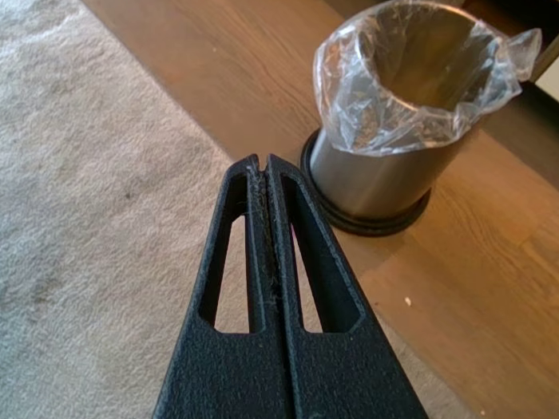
**Depth of point 136,401 from the viewer? [meters] Tell me briefly.**
0.702 meters or so.

**At what distance from the camera does point 553,142 appear? [meters] Tell me briefly.**
1.039 meters or so.

**How far off is point 533,262 from whoever took this picture? [meters] Tell me briefly.**
0.912 meters.

**Taking 0.5 meters as the threshold, is point 100,25 beyond it from the camera?**
yes

**Estimate how far point 434,249 lies from point 533,262 in the physical scene. [meters] Tell me briefly.**
Best guess: 0.163 meters.

**Please tell me the depth of point 517,32 as seen from the camera. [meters] Answer in a sentence.**
It's 0.953 meters away.

**What is the depth value of point 512,394? [meters] Tell me briefly.**
0.802 meters from the camera.

**camera to point 434,249 distance pls
[meters] Tell me briefly.**
Approximately 0.896 meters.

